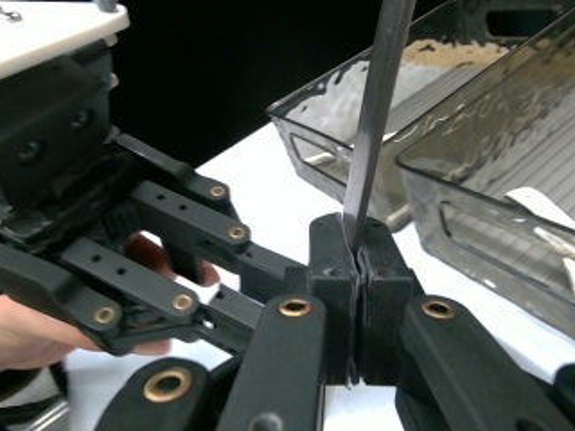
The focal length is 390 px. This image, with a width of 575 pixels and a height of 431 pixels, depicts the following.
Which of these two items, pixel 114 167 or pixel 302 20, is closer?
pixel 114 167

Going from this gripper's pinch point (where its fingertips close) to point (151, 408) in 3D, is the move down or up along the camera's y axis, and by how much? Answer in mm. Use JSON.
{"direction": "down", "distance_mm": 18}

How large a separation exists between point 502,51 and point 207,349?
42.1cm

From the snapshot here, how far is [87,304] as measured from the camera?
0.401 ft

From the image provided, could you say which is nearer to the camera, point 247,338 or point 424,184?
point 247,338

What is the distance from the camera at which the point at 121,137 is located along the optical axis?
167 millimetres

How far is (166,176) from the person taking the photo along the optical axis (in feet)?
0.54

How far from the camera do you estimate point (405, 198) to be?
0.29m

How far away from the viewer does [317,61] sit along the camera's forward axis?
704 mm

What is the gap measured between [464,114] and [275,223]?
0.597ft

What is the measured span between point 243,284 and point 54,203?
0.07 m

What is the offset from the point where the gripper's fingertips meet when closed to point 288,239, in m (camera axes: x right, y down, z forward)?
(-0.013, 0.014, 0.225)

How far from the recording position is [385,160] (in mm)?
257

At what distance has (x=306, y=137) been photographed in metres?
0.31

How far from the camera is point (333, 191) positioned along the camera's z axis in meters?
0.34

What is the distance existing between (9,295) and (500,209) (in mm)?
195

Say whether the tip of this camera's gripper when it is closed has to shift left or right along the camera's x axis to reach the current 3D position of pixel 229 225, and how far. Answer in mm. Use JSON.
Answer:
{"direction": "left", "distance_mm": 36}

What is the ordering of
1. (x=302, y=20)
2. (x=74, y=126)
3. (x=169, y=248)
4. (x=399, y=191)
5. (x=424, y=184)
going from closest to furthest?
(x=74, y=126)
(x=169, y=248)
(x=424, y=184)
(x=399, y=191)
(x=302, y=20)

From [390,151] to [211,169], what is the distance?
0.30m

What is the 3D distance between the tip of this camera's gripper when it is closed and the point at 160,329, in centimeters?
6.4

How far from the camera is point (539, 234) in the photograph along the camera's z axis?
0.527ft

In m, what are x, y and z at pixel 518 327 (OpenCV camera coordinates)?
(0.124, 0.060, 0.203)

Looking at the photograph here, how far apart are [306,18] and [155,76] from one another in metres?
0.27

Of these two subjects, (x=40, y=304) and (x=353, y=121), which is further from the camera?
(x=353, y=121)

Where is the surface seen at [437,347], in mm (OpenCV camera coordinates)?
(23, 20, 58)

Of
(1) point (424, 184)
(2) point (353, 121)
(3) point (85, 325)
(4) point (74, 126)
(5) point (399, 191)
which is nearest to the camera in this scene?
(3) point (85, 325)

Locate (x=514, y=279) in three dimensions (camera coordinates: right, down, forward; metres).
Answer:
(0.118, 0.033, 0.197)
